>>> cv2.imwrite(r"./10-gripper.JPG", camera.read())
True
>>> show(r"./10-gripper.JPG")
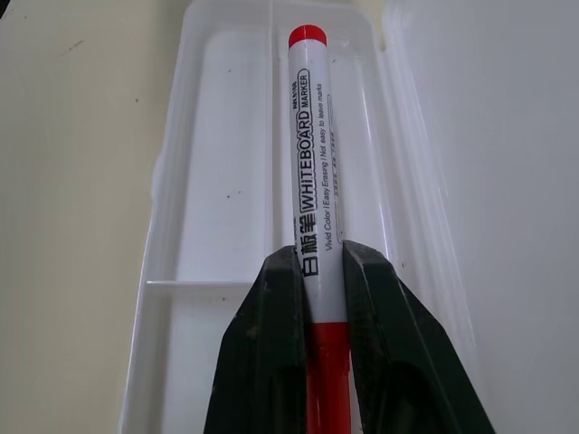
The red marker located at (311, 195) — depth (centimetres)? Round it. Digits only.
10

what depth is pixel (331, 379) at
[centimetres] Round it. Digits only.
8

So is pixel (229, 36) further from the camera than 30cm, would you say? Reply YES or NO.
NO

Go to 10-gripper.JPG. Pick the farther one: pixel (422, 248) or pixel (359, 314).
pixel (422, 248)

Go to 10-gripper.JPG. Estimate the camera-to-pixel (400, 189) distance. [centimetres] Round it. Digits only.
15

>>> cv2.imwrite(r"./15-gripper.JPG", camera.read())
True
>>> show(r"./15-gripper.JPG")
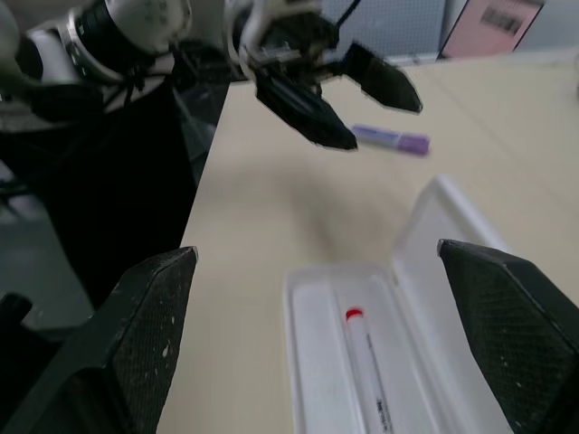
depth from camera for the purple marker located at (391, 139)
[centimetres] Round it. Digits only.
46

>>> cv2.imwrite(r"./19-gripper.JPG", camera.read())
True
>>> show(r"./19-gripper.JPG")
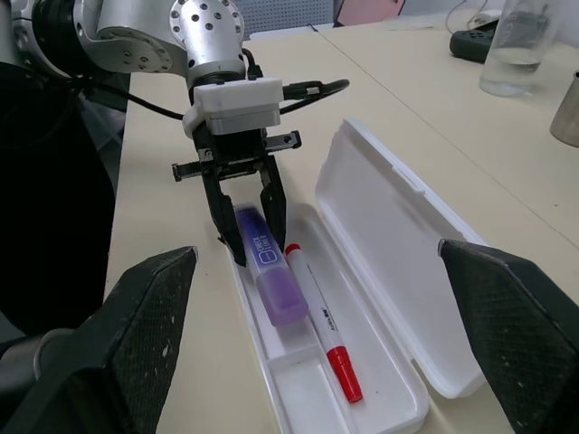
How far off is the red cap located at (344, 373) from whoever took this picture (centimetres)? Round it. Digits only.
22

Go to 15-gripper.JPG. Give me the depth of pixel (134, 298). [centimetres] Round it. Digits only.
7

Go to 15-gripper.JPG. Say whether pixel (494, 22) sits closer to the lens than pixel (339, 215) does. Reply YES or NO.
NO

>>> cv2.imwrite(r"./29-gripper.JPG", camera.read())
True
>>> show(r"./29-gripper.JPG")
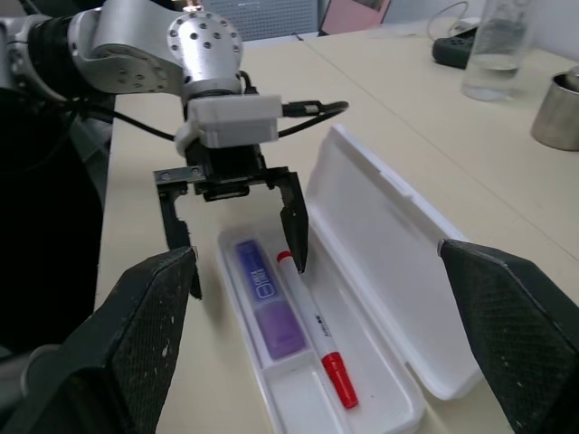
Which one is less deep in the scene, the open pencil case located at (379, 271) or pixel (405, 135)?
open pencil case located at (379, 271)

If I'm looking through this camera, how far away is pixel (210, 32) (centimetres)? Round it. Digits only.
26

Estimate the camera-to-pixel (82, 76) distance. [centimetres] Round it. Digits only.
27

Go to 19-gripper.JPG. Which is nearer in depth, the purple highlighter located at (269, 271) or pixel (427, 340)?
pixel (427, 340)

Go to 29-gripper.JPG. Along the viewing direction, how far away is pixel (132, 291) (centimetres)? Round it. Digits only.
7

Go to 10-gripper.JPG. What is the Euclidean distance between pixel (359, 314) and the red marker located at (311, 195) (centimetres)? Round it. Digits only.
4

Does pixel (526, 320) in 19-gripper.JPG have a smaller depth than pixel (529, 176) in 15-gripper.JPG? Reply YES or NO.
YES

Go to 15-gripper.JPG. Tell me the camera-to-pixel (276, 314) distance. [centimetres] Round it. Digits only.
28

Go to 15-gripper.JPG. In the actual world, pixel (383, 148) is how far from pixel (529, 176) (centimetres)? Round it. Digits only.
17

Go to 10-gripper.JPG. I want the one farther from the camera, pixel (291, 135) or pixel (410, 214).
pixel (410, 214)

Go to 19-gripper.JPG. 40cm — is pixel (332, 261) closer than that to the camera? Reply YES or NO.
YES

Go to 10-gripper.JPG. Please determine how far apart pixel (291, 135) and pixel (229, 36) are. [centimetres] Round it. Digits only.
11

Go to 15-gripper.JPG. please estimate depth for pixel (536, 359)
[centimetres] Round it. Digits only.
6

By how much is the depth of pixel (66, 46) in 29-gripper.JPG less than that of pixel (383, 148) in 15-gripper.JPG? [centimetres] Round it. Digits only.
20

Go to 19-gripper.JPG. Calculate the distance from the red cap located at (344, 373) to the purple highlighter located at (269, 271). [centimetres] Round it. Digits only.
8

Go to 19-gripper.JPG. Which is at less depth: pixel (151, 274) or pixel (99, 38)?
pixel (151, 274)

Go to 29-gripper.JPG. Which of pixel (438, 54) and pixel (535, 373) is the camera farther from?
pixel (438, 54)

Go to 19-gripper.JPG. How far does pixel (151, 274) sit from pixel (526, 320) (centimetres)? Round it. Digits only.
7

